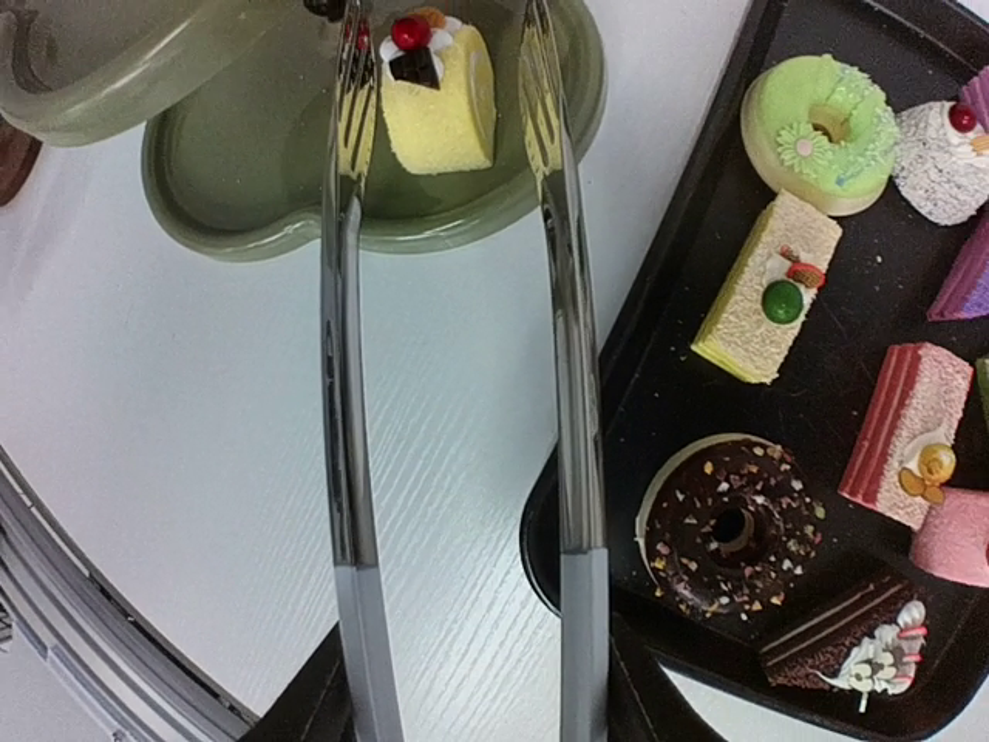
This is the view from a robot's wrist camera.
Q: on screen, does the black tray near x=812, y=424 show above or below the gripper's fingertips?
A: above
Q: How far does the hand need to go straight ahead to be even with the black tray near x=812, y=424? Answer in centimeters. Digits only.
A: 9.5
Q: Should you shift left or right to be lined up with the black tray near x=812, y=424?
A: right
